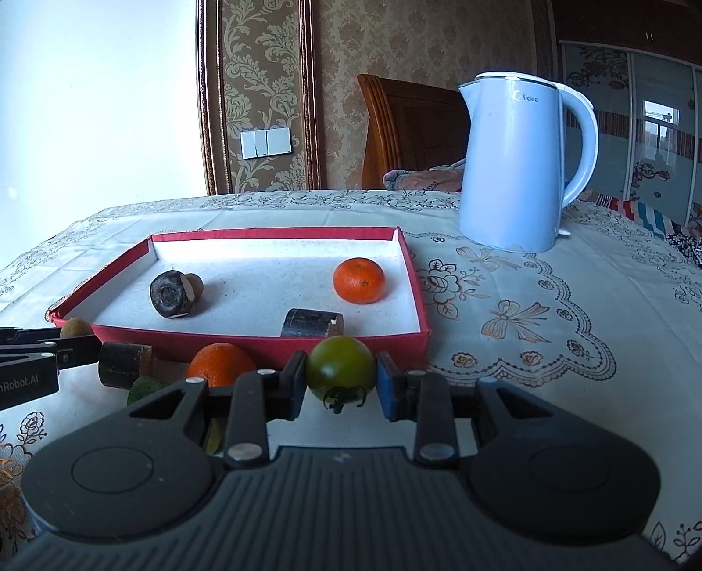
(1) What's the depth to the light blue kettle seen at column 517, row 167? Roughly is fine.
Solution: 0.35m
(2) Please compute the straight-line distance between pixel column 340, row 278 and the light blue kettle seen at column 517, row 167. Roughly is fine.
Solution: 0.27m
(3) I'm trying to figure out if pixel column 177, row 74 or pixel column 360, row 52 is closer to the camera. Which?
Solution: pixel column 177, row 74
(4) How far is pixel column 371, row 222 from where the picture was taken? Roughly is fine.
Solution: 0.49m
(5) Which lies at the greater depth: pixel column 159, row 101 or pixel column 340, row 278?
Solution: pixel column 159, row 101
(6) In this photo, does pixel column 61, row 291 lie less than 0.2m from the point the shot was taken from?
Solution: no
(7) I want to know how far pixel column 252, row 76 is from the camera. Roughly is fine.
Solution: 0.89m
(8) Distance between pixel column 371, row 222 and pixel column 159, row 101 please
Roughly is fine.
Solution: 0.83m
